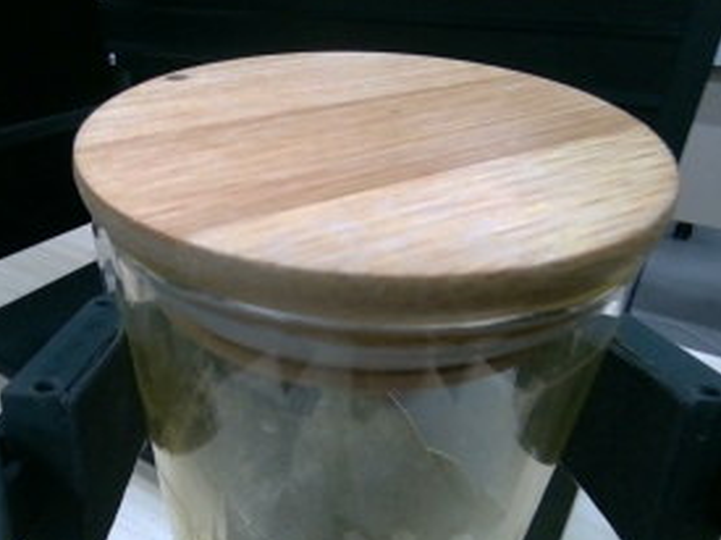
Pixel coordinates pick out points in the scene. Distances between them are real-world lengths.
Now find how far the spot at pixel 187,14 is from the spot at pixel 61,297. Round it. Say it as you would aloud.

twenty-three centimetres

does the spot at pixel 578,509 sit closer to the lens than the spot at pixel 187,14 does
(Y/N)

Y

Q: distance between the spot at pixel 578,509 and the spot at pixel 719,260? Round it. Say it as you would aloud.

two hundred nine centimetres

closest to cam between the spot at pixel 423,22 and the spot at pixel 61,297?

the spot at pixel 423,22

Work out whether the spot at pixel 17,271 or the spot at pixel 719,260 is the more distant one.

the spot at pixel 719,260

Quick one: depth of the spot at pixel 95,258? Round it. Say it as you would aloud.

fifty centimetres

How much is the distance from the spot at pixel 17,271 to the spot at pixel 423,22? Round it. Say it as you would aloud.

thirty-nine centimetres

